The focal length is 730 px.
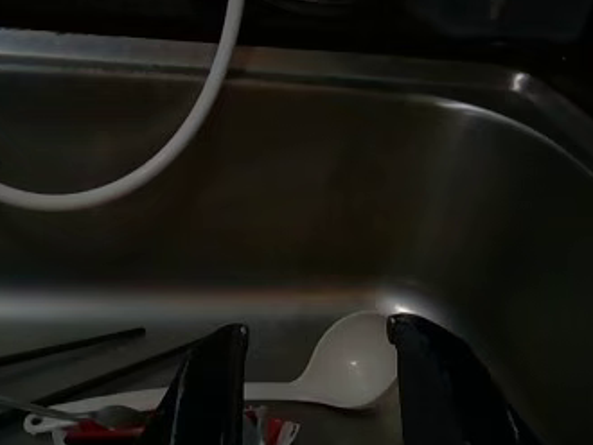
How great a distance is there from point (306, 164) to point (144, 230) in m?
0.12

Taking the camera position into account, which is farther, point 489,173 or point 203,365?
point 489,173

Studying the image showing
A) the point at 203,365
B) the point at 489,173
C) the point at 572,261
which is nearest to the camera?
the point at 203,365

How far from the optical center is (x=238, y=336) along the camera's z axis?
106 mm

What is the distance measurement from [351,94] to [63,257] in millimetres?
235

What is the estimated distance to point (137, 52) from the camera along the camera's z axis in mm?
470

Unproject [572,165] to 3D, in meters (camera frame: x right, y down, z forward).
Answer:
(0.168, -0.035, 0.454)

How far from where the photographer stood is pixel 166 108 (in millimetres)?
480

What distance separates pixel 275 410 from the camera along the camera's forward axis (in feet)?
1.59

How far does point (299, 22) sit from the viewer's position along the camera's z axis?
0.50m

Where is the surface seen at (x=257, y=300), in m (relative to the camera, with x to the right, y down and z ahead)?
(-0.031, 0.060, 0.556)

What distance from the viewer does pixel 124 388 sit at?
0.48 m

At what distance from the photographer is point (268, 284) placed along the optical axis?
21.92 inches

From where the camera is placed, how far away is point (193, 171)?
50.2 cm

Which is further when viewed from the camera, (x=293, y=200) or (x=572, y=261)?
(x=293, y=200)

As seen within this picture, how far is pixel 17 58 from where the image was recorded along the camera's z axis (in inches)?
17.68

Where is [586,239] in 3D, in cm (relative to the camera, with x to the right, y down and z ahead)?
(17.1, 1.0, 43.8)

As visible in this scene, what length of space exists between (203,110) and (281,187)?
87mm

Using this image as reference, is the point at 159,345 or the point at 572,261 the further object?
the point at 159,345

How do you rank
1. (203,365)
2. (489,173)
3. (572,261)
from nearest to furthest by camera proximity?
(203,365)
(572,261)
(489,173)

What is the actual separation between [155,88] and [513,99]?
248mm

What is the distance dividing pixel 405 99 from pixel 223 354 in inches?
16.97

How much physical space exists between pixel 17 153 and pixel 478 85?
324 millimetres
